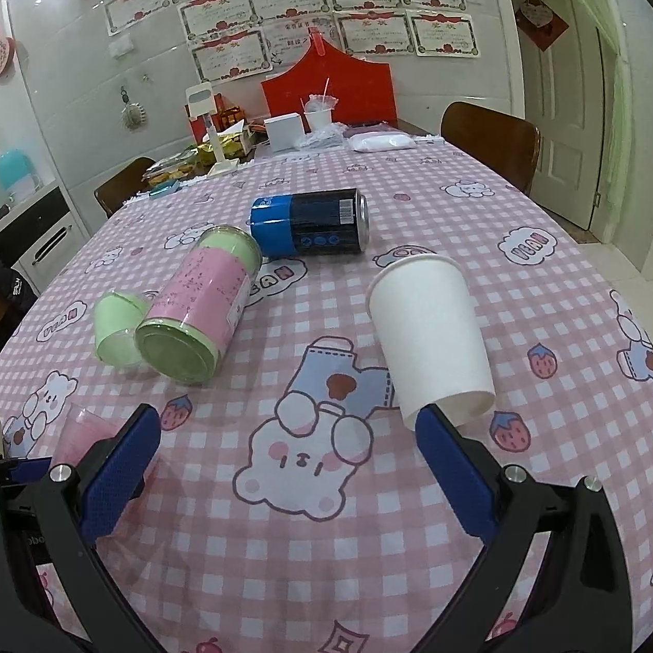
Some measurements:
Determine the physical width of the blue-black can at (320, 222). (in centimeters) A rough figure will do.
6 cm
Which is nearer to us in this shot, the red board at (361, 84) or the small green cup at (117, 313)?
the small green cup
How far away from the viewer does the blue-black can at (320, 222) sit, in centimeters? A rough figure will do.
29 cm
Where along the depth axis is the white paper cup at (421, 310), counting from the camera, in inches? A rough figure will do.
6 in
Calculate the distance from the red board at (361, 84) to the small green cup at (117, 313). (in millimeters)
975 mm
